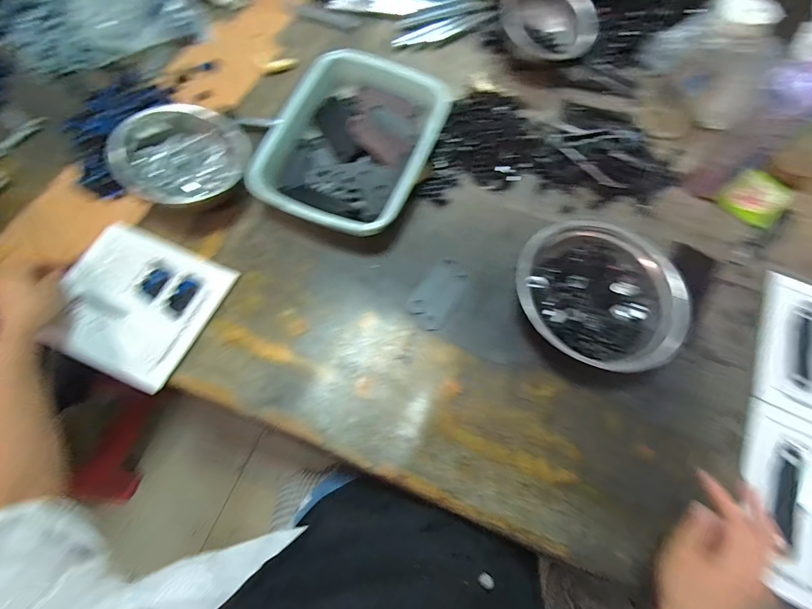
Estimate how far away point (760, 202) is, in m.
0.624
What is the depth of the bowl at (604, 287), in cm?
51.9
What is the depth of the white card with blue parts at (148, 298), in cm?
52.7
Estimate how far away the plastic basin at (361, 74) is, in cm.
60.5
